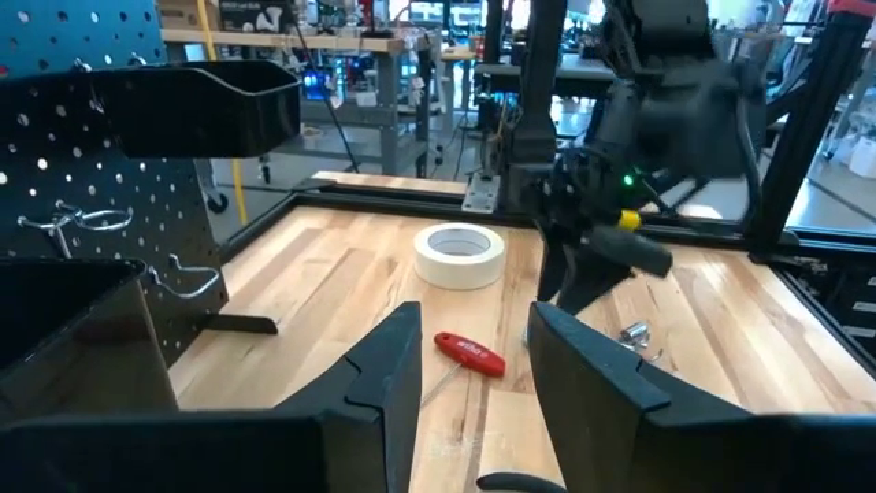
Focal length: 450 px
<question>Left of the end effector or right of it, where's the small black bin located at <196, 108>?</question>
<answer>left</answer>
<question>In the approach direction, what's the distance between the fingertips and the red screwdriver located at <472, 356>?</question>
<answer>263 millimetres</answer>
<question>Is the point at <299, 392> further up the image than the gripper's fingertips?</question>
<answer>no</answer>
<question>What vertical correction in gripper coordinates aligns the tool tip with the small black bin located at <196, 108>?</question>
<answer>up by 45 millimetres</answer>
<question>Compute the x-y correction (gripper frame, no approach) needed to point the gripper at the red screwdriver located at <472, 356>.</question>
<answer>right by 18 millimetres; down by 181 millimetres</answer>
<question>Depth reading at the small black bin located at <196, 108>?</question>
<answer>269 millimetres</answer>
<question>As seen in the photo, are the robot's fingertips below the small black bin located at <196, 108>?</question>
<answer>yes</answer>
